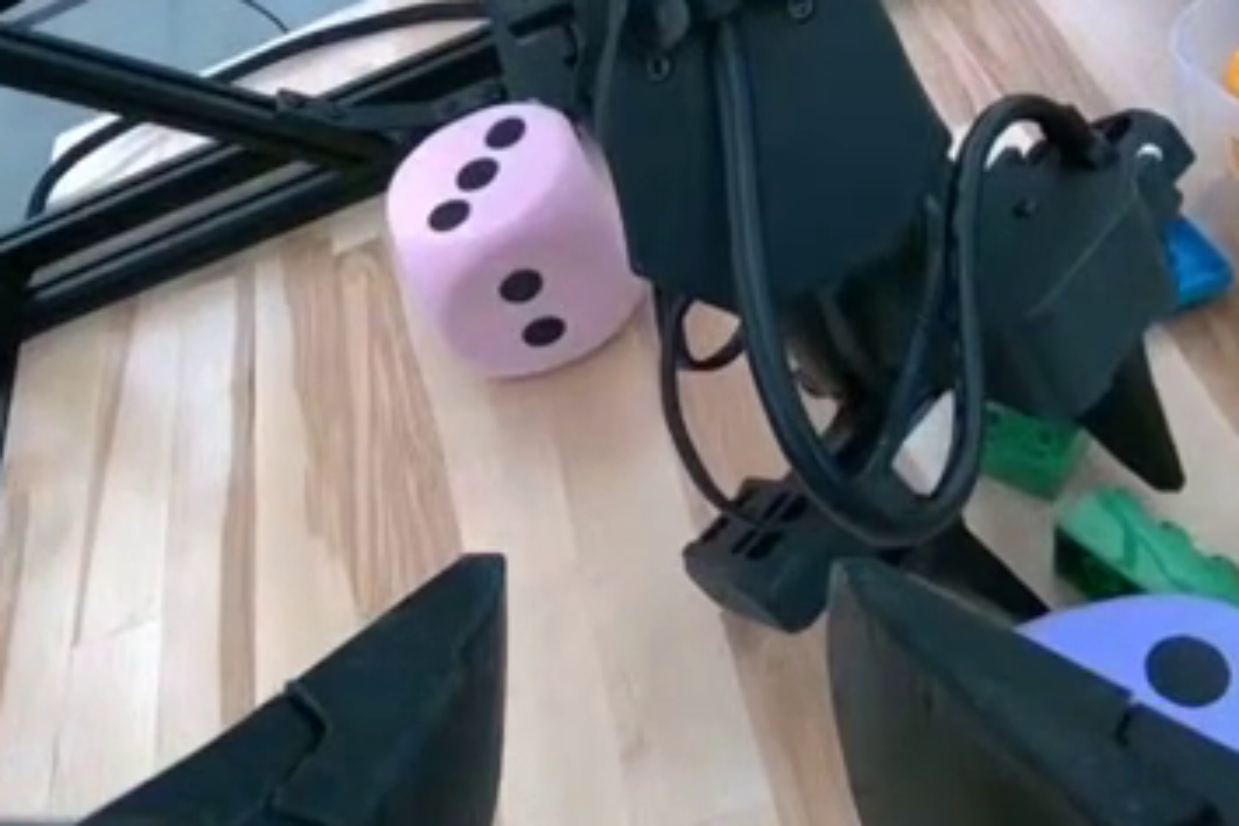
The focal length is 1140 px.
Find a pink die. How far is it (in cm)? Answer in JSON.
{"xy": [519, 281], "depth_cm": 42.8}
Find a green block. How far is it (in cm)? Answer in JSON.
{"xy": [1128, 554], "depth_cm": 32.0}
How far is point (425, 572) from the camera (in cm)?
43.6
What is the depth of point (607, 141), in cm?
21.4
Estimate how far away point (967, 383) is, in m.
0.241
